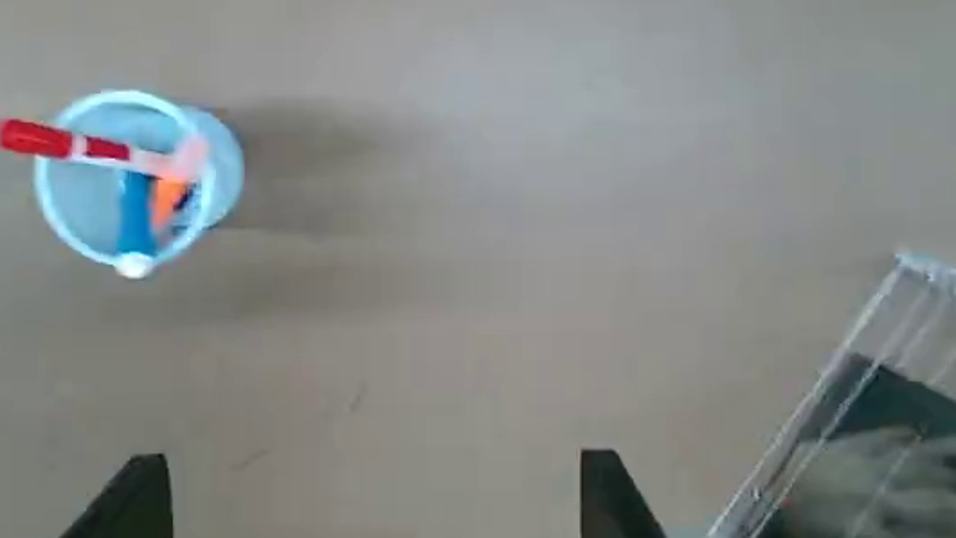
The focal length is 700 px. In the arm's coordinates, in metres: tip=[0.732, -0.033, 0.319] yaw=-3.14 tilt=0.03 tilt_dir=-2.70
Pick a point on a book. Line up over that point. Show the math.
Book: at (910, 493)
Where the gripper would land: (396, 246)
Gap right in the image ≈ 0.299 m
Gap up in the image ≈ -0.136 m
Image right, in the arm's axes = (cos(yaw), sin(yaw)) = (cos(-3.14), sin(-3.14)) = (-1.000, -0.002)
Image up, in the arm's axes = (-sin(yaw), cos(yaw)) = (0.002, -1.000)
Move = gap right * image right + gap up * image up = 0.299 * (-1.000, -0.002) + (-0.136) * (0.002, -1.000) = (-0.299, 0.135) m
Goal = tip + move = (0.732, -0.033) + (-0.299, 0.135) = (0.433, 0.102) m
Distance to move = sqrt((-0.299)^2 + 0.135^2) = 0.328 m
Lined up before moving (within 0.02 m)? 0.328 >= 0.02, so no
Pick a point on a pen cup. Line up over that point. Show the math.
Pen cup: at (130, 188)
Where the gripper would land: (396, 246)
Gap right in the image ≈ -0.146 m
Gap up in the image ≈ 0.044 m
Image right, in the arm's axes = (cos(yaw), sin(yaw)) = (cos(-3.14), sin(-3.14)) = (-1.000, -0.002)
Image up, in the arm's axes = (-sin(yaw), cos(yaw)) = (0.002, -1.000)
Move = gap right * image right + gap up * image up = -0.146 * (-1.000, -0.002) + 0.044 * (0.002, -1.000) = (0.146, -0.044) m
Goal = tip + move = (0.732, -0.033) + (0.146, -0.044) = (0.878, -0.077) m
Distance to move = sqrt(0.146^2 + (-0.044)^2) = 0.152 m
Lined up before moving (within 0.02 m)? 0.152 >= 0.02, so no
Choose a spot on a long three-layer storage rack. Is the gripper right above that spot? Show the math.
Long three-layer storage rack: at (850, 396)
Where the gripper would land: (396, 246)
Gap right in the image ≈ 0.304 m
Gap up in the image ≈ -0.102 m
Image right, in the arm's axes = (cos(yaw), sin(yaw)) = (cos(-3.14), sin(-3.14)) = (-1.000, -0.002)
Image up, in the arm's axes = (-sin(yaw), cos(yaw)) = (0.002, -1.000)
Move = gap right * image right + gap up * image up = 0.304 * (-1.000, -0.002) + (-0.102) * (0.002, -1.000) = (-0.304, 0.101) m
Goal = tip + move = (0.732, -0.033) + (-0.304, 0.101) = (0.428, 0.068) m
Distance to move = sqrt((-0.304)^2 + 0.101^2) = 0.320 m
Lined up (within 0.02 m)? 0.320 >= 0.02, so no
